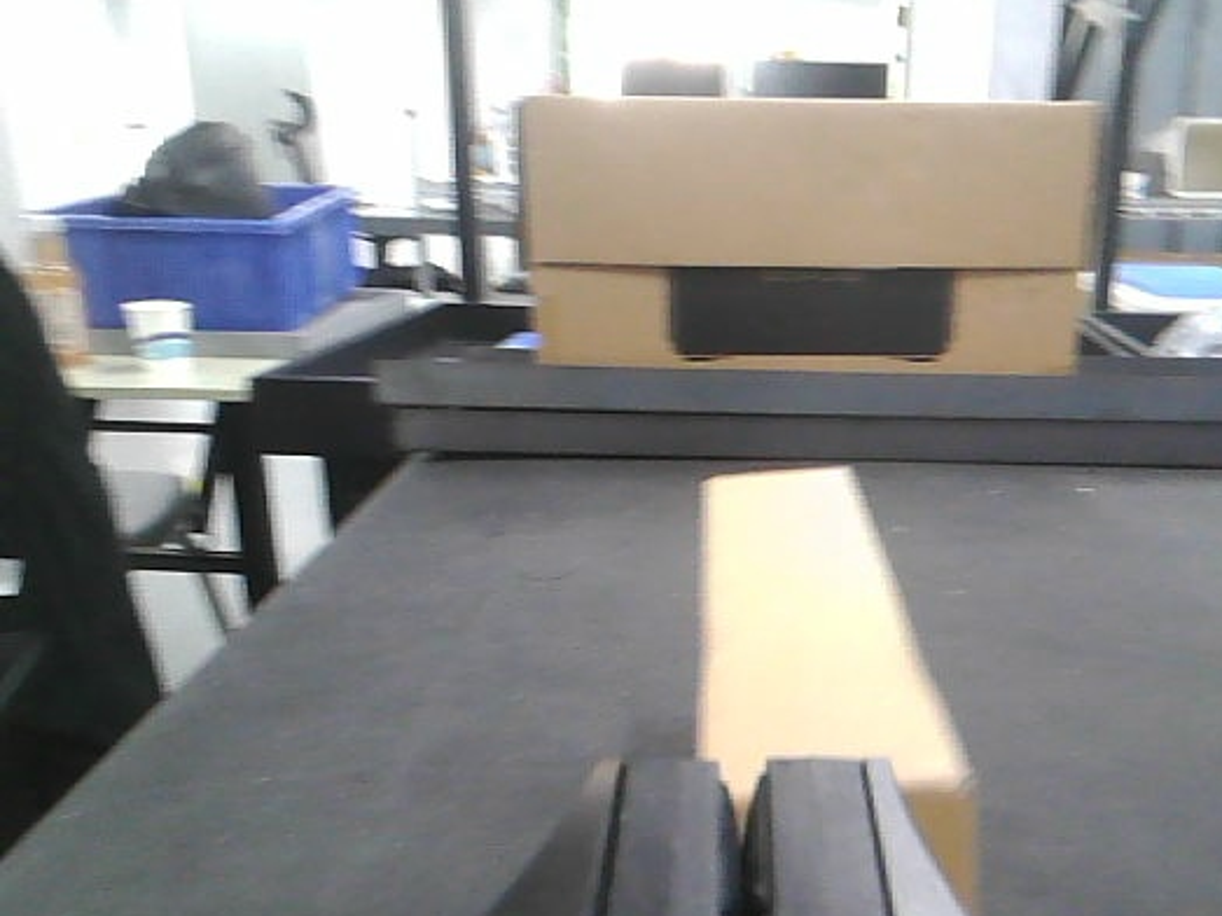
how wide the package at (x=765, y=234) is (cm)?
About 22 cm.
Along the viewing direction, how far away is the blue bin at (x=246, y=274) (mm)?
About 1577 mm.
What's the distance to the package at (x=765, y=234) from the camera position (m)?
About 0.96 m.
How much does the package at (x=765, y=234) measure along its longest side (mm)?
About 465 mm.
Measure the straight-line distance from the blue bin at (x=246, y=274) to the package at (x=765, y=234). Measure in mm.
About 930 mm.
